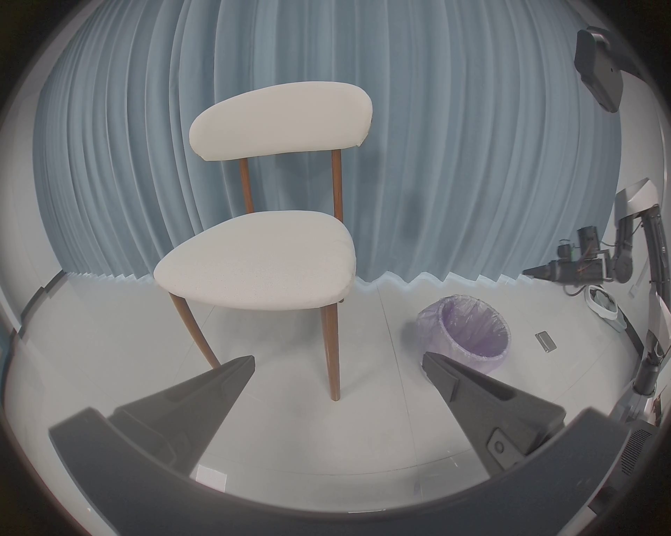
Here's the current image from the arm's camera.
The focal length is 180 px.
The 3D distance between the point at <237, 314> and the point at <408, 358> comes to 708 millimeters.
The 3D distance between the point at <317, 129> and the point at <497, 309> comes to 1078 millimeters.
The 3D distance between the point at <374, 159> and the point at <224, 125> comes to 483 millimeters.
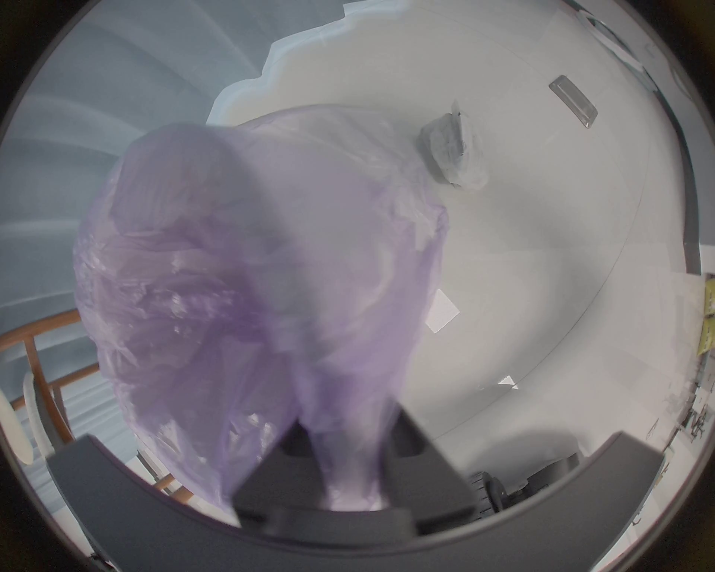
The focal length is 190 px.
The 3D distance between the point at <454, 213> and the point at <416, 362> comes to 216 millimeters.
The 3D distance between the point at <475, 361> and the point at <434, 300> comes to 116 millimeters.
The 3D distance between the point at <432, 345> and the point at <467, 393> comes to 107 millimeters.
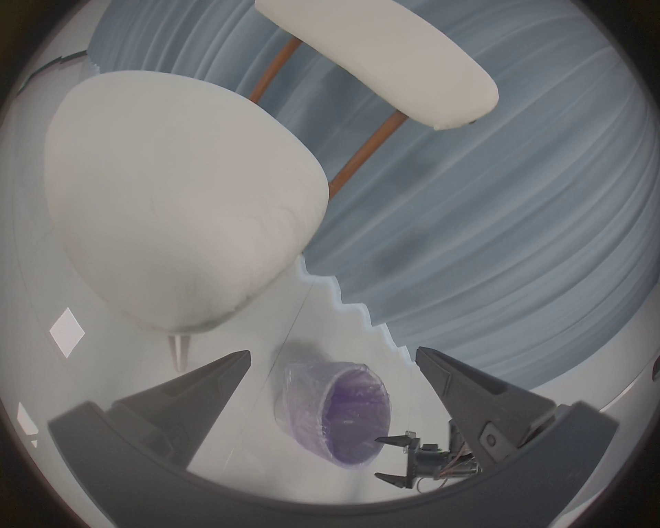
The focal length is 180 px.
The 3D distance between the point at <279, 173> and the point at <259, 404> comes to 524 millimeters.
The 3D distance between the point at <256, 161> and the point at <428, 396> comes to 1358 millimeters.
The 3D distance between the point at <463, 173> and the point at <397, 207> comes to 219 millimeters.
